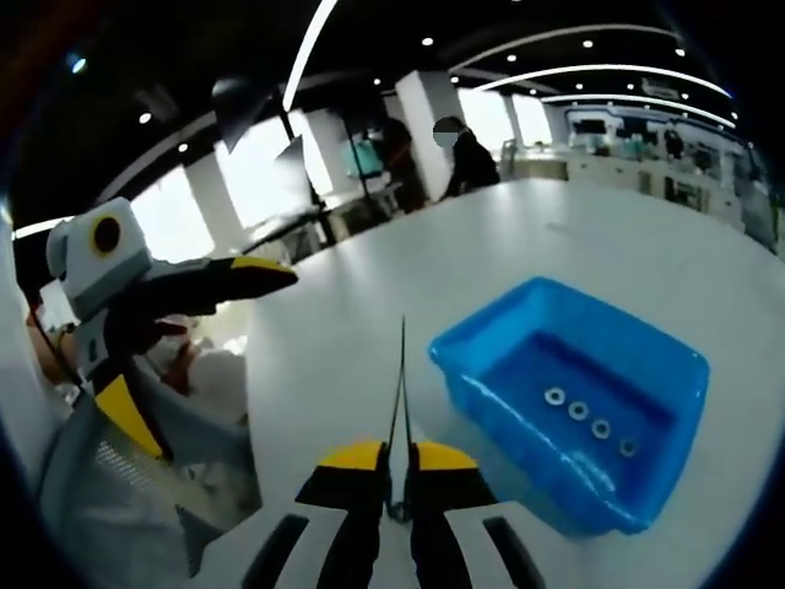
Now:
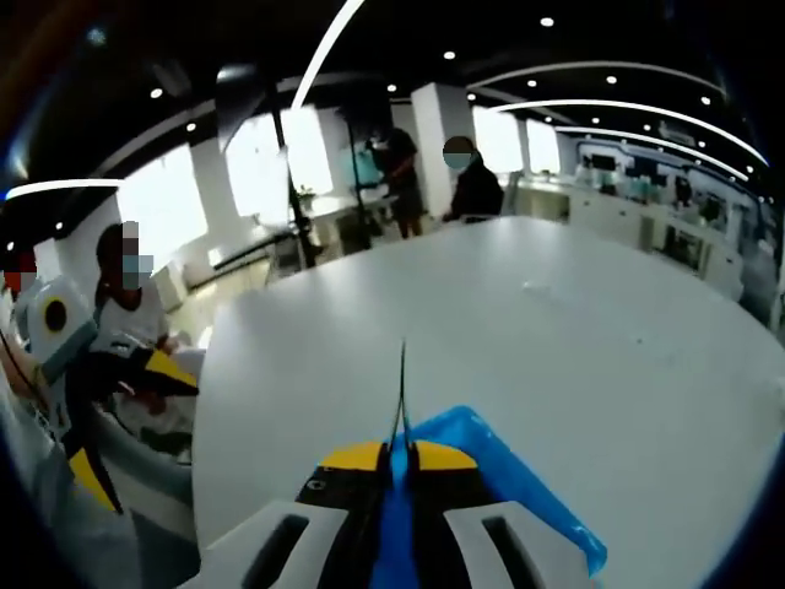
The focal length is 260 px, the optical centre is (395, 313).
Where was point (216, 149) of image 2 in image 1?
[213, 164]
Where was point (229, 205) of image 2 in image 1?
[232, 218]
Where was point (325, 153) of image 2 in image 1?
[320, 154]
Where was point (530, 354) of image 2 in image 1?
[568, 265]
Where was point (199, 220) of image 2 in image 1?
[204, 237]
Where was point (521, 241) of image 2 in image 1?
[532, 195]
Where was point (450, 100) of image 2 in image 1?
[434, 84]
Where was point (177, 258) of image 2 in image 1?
hidden
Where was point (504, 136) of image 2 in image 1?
[492, 114]
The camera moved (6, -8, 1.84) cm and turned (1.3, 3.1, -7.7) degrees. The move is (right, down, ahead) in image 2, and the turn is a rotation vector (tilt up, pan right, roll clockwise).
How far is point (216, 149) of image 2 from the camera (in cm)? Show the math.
Match in image 1: (213, 164)
Lens distortion: too large to triangulate
Depth ≈ 252.2 cm
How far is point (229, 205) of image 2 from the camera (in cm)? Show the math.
Match in image 1: (232, 218)
Lens distortion: too large to triangulate
Depth ≈ 300.1 cm
